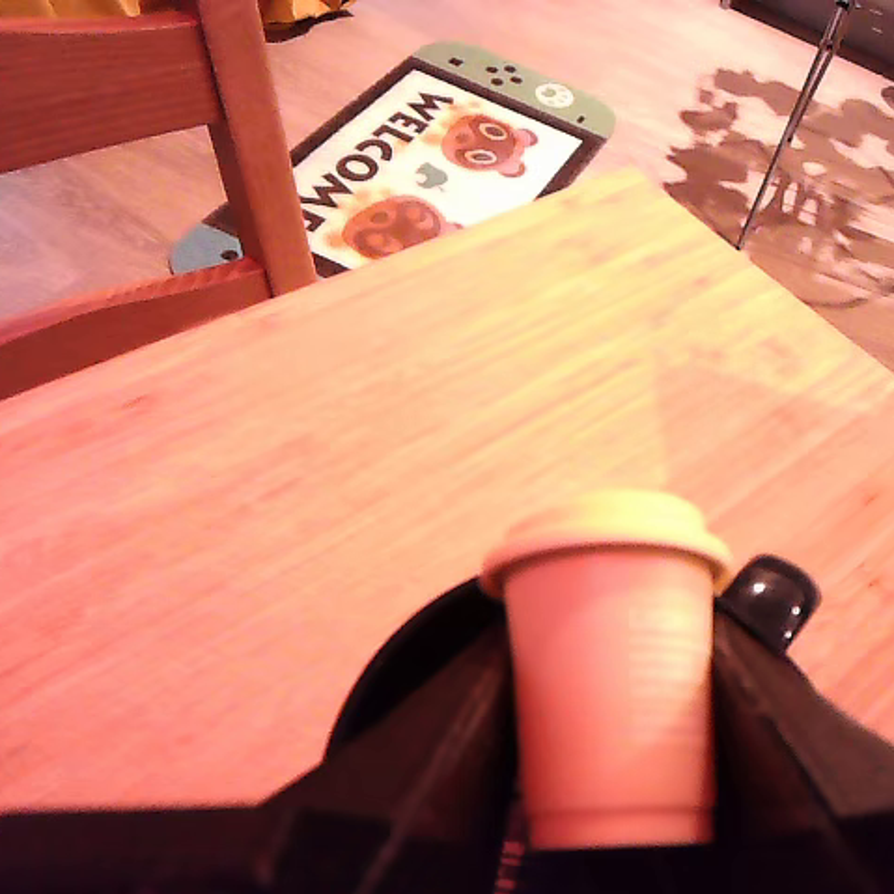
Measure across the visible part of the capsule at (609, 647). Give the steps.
Real span: about 4.2 cm
Endpoints: (603, 492), (617, 848)
Span in the image = sqrt((617 - 603)^2 + (848 - 492)^2) = 356 px
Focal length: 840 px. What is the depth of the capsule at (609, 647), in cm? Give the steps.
Depth = focal length * real span / span in the image = 840 * 4.2 / 356 = 9.9 cm
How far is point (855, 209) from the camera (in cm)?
174.0
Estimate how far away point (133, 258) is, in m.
1.260
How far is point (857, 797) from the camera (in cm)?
7.6
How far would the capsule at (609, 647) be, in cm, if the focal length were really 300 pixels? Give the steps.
Depth = focal length * real span / span in the image = 300 * 4.2 / 356 = 3.5 cm
